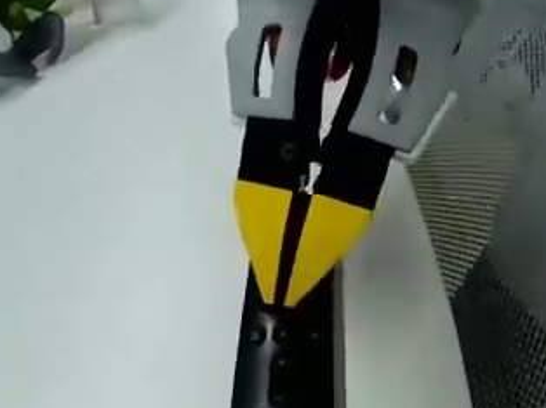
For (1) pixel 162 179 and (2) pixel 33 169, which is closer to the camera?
(1) pixel 162 179

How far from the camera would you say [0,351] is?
0.473ft

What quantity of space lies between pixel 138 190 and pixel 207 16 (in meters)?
0.49

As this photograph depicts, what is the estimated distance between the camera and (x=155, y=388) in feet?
0.44

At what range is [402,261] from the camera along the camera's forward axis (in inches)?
7.09

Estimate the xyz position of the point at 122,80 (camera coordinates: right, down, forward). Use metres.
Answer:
(-0.168, -0.148, 0.381)

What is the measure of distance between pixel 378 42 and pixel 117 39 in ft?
1.86

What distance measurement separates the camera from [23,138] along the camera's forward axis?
31.1 centimetres

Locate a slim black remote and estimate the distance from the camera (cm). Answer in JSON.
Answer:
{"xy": [273, 407], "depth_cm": 11.4}

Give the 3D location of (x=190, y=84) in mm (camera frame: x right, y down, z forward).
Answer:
(-82, -123, 351)

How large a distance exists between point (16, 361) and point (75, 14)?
37.73 inches

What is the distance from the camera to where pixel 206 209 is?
213mm

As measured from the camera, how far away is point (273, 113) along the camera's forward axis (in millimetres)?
130

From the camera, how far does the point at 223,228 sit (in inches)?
7.90

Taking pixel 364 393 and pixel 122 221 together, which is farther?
pixel 122 221

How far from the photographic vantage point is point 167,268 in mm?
182

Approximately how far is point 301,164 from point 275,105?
0.077ft

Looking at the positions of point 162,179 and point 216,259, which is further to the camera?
point 162,179
